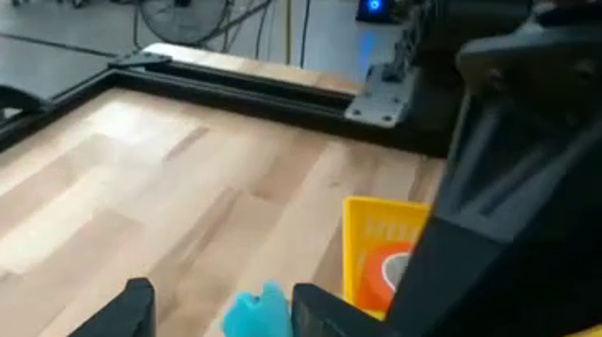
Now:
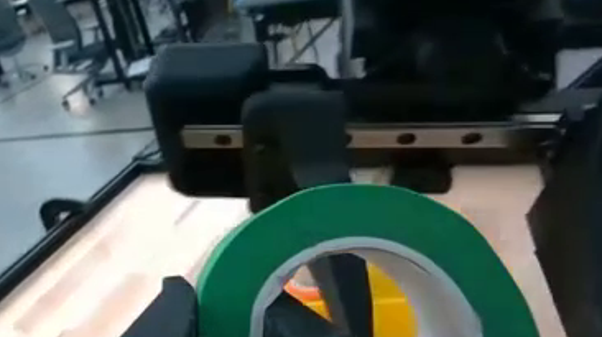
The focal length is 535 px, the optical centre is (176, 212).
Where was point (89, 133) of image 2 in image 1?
[4, 36]
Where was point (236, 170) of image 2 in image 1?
moved
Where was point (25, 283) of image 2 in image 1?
out of view
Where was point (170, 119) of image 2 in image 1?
moved
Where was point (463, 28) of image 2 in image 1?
moved
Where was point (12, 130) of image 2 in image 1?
out of view
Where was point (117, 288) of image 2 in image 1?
[88, 227]
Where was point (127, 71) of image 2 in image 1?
out of view
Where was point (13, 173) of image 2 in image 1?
out of view
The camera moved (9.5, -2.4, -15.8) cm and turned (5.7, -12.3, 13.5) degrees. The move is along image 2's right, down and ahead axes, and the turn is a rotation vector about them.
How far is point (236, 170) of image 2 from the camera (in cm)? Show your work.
In image 1: it moved, so can't triangulate
Depth by eye ~ 17.3 cm
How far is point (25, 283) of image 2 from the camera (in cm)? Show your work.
In image 1: out of view, so can't triangulate
Depth by eye ~ 65.0 cm
